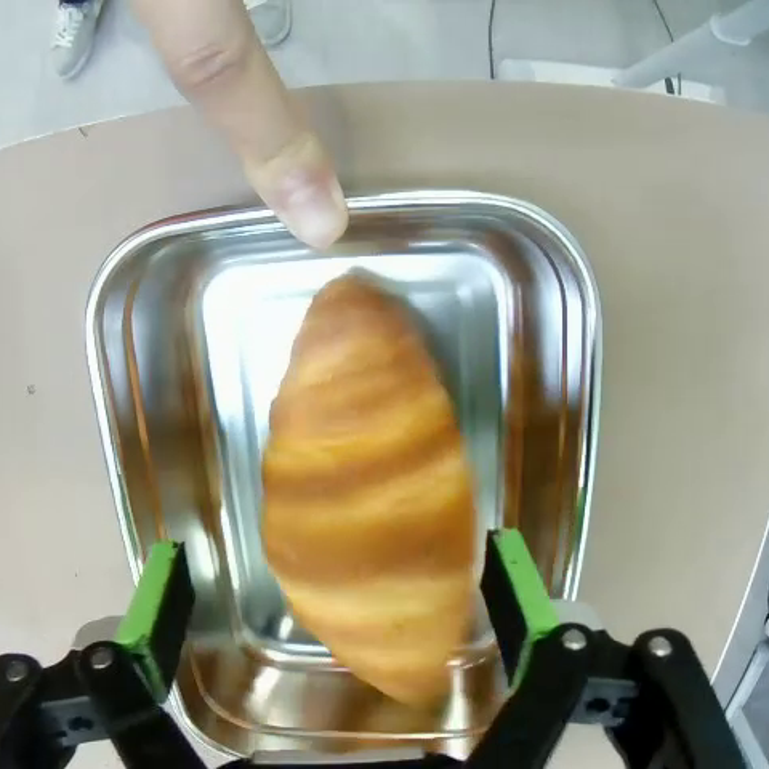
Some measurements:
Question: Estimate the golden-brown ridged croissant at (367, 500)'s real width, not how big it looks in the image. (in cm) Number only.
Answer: 5.8

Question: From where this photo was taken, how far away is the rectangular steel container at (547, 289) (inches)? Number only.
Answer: 5.7

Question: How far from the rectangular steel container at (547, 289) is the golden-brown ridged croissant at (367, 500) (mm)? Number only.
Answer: 74

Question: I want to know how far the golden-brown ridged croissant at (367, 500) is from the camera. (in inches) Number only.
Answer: 5.8

